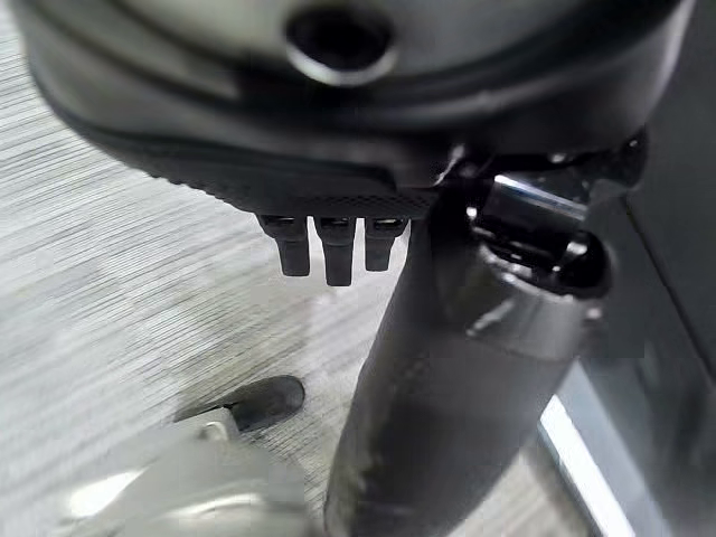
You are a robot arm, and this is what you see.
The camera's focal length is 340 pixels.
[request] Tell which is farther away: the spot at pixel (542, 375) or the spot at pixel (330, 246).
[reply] spot at pixel (330, 246)
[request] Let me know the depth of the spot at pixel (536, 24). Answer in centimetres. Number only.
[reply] 4.3
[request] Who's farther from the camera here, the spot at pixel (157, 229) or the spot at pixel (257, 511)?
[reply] spot at pixel (157, 229)
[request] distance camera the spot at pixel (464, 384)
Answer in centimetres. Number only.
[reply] 8.0
